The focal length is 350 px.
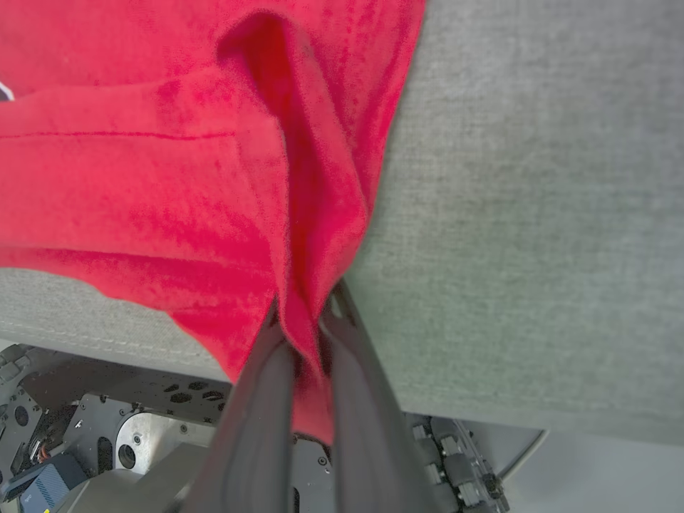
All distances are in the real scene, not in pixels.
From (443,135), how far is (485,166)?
0.045ft

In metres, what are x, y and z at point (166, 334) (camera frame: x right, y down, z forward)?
(-0.066, 0.030, 0.126)

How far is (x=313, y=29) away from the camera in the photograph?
0.277ft

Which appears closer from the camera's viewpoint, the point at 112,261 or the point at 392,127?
the point at 392,127

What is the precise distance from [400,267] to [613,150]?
57 millimetres

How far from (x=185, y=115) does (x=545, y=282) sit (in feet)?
0.357

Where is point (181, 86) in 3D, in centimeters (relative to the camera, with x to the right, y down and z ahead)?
(-4.5, -4.8, 9.4)

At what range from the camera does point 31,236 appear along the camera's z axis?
11.0 cm

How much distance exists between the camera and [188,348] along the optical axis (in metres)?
0.125

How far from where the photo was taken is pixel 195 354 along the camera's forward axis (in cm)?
12.4

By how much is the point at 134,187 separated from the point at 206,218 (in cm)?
2.6

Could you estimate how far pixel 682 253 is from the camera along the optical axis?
8.9 cm

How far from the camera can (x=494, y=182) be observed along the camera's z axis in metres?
0.094

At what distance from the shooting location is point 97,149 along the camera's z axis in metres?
0.101

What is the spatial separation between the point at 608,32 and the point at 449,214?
54 millimetres

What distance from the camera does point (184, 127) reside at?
95mm

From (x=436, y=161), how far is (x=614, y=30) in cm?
4.9

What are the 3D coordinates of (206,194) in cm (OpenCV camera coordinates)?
(-3.9, -1.8, 9.8)

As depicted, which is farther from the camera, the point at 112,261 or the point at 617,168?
the point at 112,261

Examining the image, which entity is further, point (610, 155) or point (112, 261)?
point (112, 261)

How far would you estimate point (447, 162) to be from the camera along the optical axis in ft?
0.307
